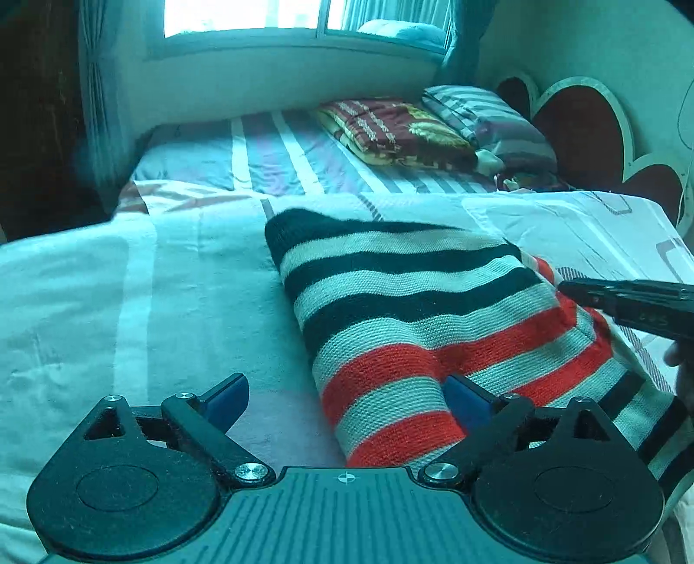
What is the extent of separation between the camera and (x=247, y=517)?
0.170 feet

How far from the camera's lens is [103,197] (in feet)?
3.67

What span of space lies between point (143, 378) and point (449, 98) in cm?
167.3

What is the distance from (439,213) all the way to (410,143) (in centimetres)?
86.5

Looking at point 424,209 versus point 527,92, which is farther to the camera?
point 527,92

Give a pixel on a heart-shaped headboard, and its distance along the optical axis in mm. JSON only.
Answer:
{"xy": [581, 134], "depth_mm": 1148}

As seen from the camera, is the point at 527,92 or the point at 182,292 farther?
the point at 527,92

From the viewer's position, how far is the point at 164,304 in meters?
0.21

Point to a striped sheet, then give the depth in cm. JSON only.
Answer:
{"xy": [282, 160], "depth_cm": 100.4}

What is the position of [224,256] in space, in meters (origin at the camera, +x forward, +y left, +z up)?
(0.245, 0.097, 0.037)

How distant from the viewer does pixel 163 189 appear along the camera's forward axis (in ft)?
2.34

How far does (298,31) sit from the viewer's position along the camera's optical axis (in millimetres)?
1140

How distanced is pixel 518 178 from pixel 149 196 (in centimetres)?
134.1

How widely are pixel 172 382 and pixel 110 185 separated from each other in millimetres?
1449

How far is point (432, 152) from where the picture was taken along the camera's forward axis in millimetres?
1086

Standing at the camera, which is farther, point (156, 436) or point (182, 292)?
point (182, 292)

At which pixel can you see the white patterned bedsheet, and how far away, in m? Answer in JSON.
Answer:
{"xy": [129, 303], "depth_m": 0.196}

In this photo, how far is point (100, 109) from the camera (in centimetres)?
87.5

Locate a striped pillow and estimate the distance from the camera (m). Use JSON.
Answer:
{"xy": [490, 121], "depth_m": 1.140}

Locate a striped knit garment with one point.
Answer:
(416, 313)

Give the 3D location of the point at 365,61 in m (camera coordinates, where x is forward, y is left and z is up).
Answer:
(1.355, -0.099, 1.268)

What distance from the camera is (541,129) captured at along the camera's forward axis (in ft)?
4.49
